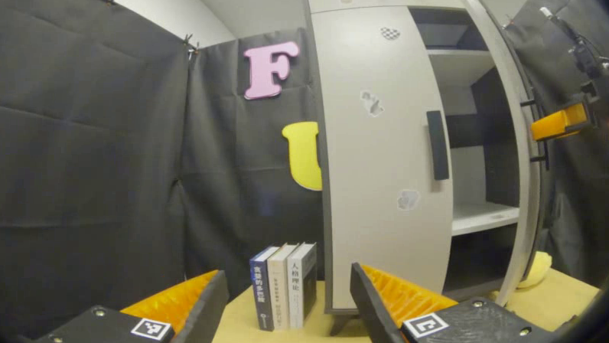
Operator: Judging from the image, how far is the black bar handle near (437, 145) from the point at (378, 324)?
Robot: 41.0cm
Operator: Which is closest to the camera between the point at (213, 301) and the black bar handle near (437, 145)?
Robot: the point at (213, 301)
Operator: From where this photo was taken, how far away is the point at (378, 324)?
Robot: 8.5cm
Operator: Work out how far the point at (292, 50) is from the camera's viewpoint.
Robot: 105.9cm
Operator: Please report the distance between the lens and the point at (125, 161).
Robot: 75.4cm
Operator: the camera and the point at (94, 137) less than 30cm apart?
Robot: nope
